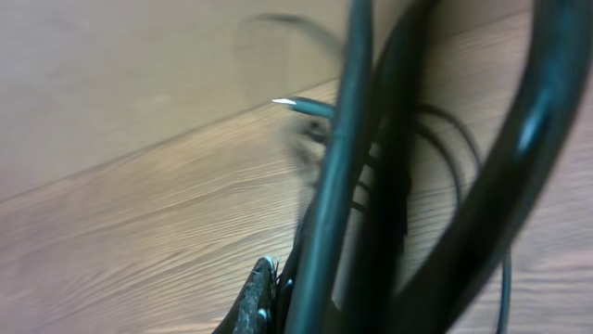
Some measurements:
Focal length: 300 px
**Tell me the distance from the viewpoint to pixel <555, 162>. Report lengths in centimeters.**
39.4 centimeters

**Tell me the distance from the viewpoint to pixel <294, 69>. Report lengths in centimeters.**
54.2 centimeters

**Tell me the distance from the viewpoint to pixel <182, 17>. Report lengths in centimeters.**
42.9 centimeters

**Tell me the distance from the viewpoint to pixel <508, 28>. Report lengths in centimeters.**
49.6 centimeters

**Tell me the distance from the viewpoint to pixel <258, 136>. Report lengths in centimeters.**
58.9 centimeters

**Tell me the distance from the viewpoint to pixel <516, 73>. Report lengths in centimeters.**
46.1 centimeters

